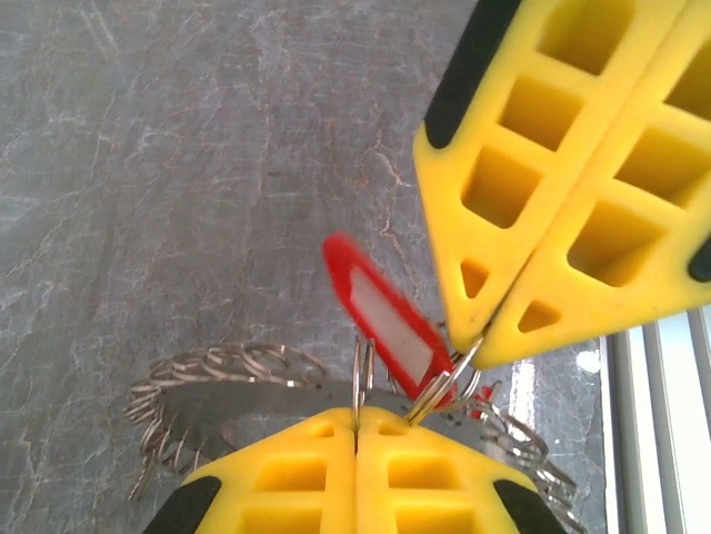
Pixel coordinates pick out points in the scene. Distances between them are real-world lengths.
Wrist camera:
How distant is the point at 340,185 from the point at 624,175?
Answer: 25 centimetres
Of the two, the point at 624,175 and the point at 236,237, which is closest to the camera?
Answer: the point at 624,175
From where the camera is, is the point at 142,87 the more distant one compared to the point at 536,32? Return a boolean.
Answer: true
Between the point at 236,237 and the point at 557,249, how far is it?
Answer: 24 centimetres
